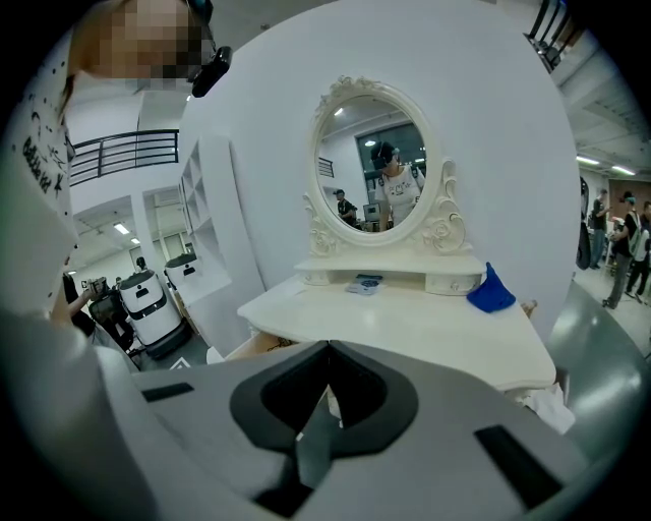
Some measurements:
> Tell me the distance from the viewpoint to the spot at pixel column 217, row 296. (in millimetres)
Around 944 millimetres.
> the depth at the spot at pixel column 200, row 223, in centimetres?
Around 109.0 centimetres.
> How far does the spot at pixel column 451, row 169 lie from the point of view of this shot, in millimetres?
Around 372 millimetres.
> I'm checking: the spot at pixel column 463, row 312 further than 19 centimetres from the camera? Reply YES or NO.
YES.
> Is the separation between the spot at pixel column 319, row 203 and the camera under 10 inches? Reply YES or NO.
NO.
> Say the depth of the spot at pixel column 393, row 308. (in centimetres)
Around 42.9 centimetres.
